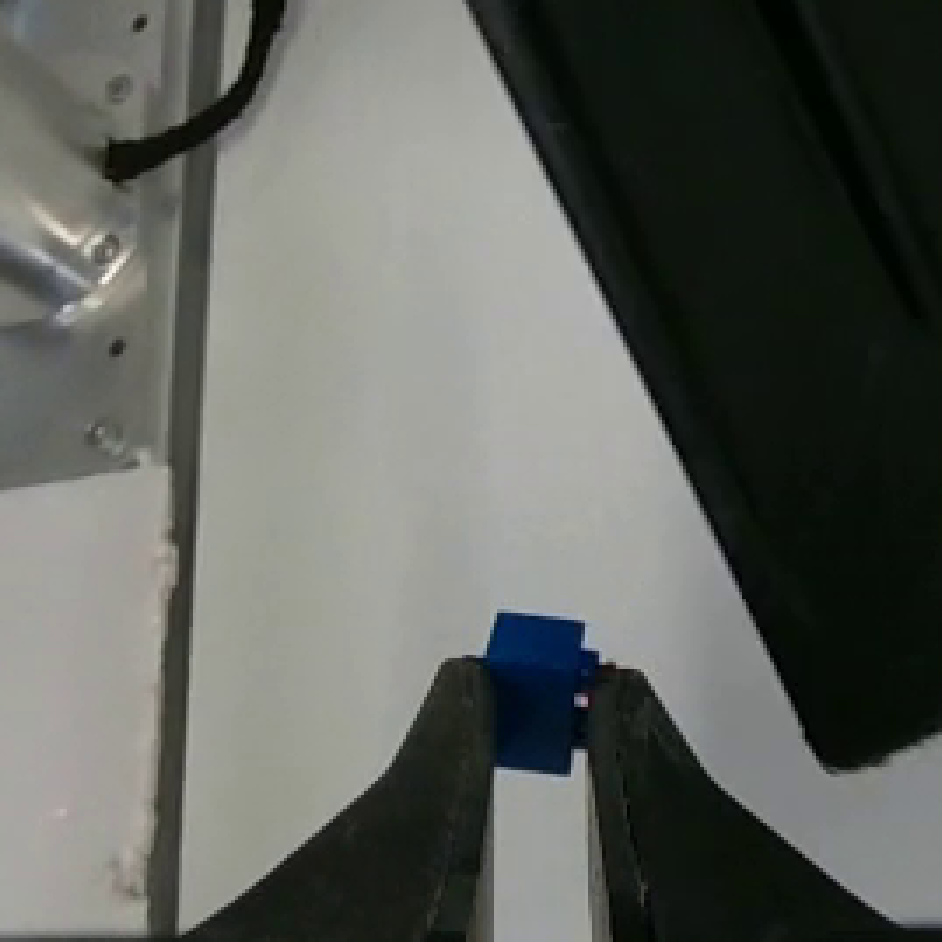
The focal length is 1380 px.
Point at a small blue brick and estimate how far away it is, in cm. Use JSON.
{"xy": [541, 663], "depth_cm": 14.2}
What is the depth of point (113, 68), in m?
0.46
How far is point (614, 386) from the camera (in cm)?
38.3
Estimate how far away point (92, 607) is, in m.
0.42
